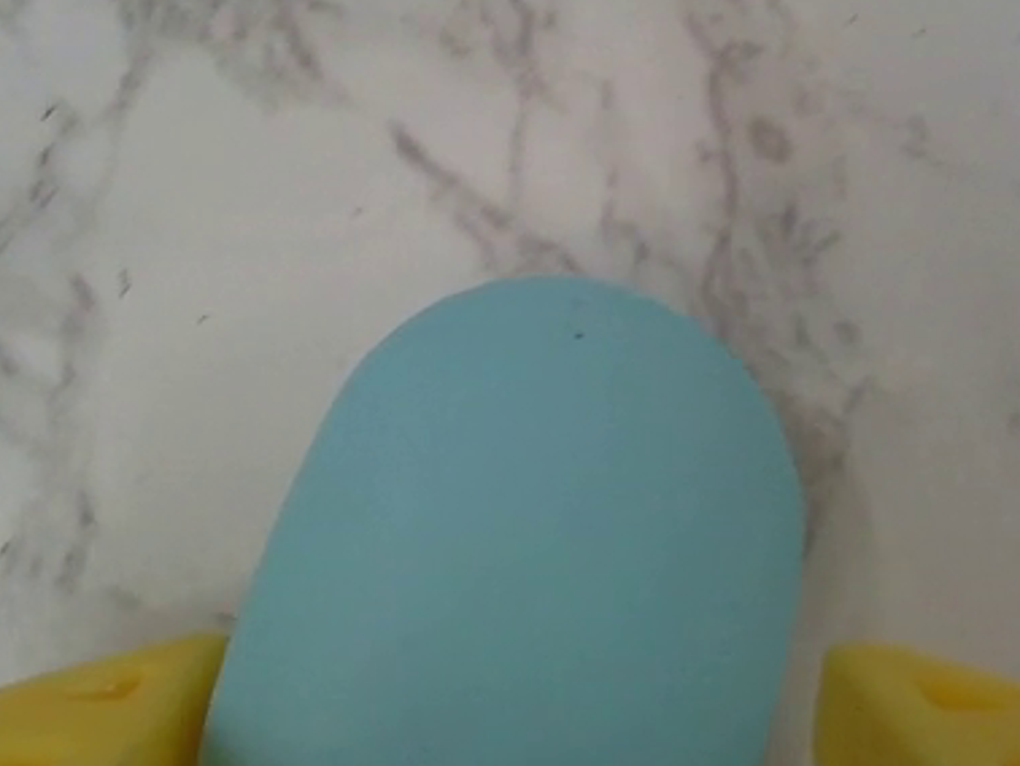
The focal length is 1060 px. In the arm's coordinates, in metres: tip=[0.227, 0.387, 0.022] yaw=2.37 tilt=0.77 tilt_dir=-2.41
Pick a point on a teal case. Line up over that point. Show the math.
Teal case: at (505, 664)
Spot straight below the gripper: (541, 673)
Error right in the picture ~ -0.004 m
Error up in the picture ~ 0.001 m
Picture right, in the arm's axes = (cos(yaw), sin(yaw)) = (cos(2.37), sin(2.37)) = (-0.717, 0.697)
Picture up, in the arm's axes = (-sin(yaw), cos(yaw)) = (-0.697, -0.717)
Move = error right * picture right + error up * picture up = -0.004 * (-0.717, 0.697) + 0.001 * (-0.697, -0.717) = (0.002, -0.004) m
Target = tip + move = (0.227, 0.387) + (0.002, -0.004) = (0.229, 0.383) m
Length of the move = sqrt(0.002**2 + (-0.004)**2) = 0.004 m
Already lined up (within 0.02 m)? 0.004 < 0.02, so yes
